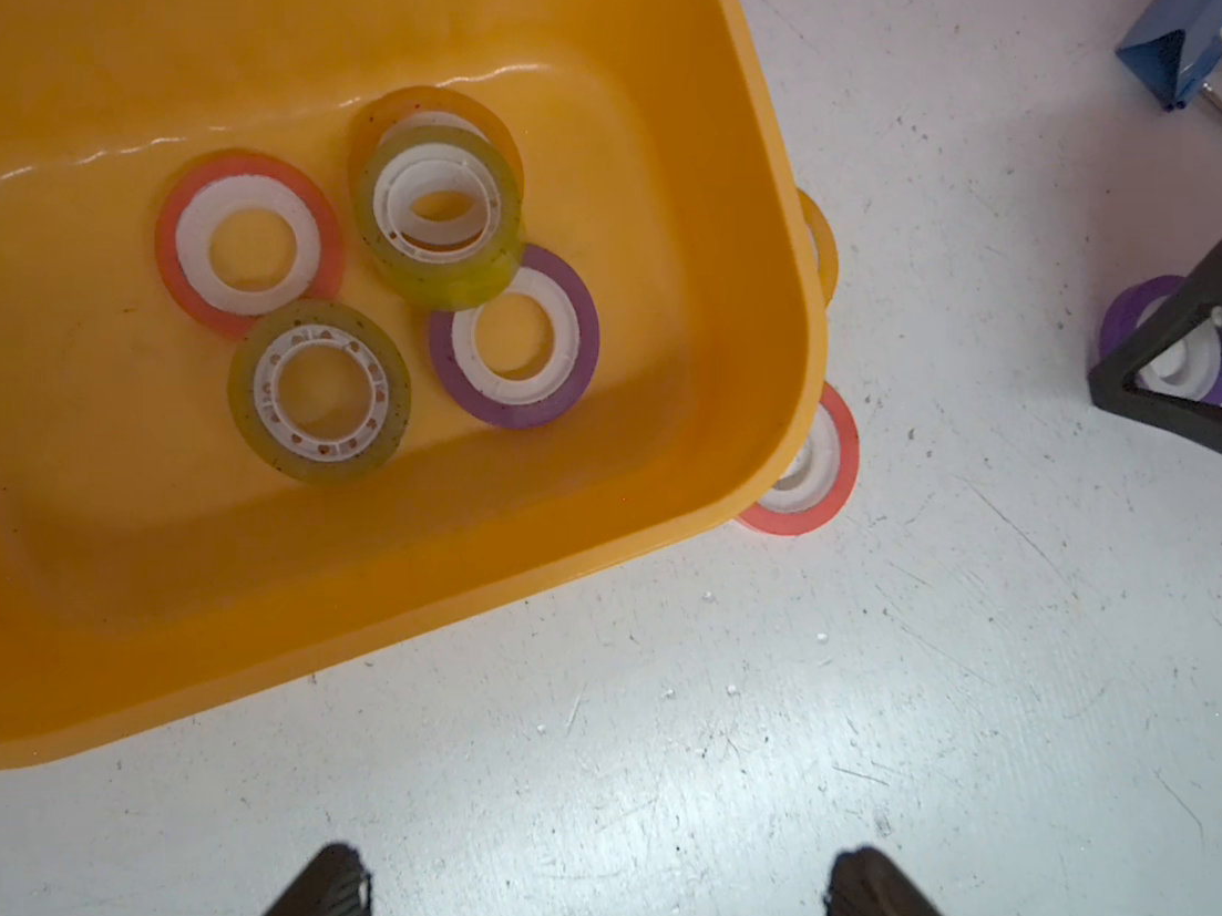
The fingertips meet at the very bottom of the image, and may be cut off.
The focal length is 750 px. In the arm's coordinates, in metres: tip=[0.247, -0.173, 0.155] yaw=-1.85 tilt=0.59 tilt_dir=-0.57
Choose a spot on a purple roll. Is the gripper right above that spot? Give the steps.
Purple roll: at (513, 404)
Going straight down, the gripper lands at: (506, 687)
Gap right in the picture ≈ 0.001 m
Gap up in the picture ≈ 0.084 m
Picture right, in the arm's axes = (cos(yaw), sin(yaw)) = (cos(-1.85), sin(-1.85)) = (-0.276, -0.961)
Picture up, in the arm's axes = (-sin(yaw), cos(yaw)) = (0.961, -0.276)
Move = gap right * picture right + gap up * picture up = 0.001 * (-0.276, -0.961) + 0.084 * (0.961, -0.276) = (0.080, -0.024) m
New position = tip + move = (0.247, -0.173) + (0.080, -0.024) = (0.327, -0.197) m
Distance to move = sqrt(0.080^2 + (-0.024)^2) = 0.084 m
Lined up (within 0.02 m)? 0.084 >= 0.02, so no
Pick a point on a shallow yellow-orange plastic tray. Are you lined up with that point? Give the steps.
Shallow yellow-orange plastic tray: at (26, 566)
Going straight down, the gripper lands at: (506, 687)
Gap right in the picture ≈ -0.138 m
Gap up in the picture ≈ 0.038 m
Picture right, in the arm's axes = (cos(yaw), sin(yaw)) = (cos(-1.85), sin(-1.85)) = (-0.276, -0.961)
Picture up, in the arm's axes = (-sin(yaw), cos(yaw)) = (0.961, -0.276)
Move = gap right * picture right + gap up * picture up = -0.138 * (-0.276, -0.961) + 0.038 * (0.961, -0.276) = (0.075, 0.122) m
New position = tip + move = (0.247, -0.173) + (0.075, 0.122) = (0.322, -0.051) m
Distance to move = sqrt(0.075^2 + 0.122^2) = 0.143 m
Lined up (within 0.02 m)? 0.143 >= 0.02, so no
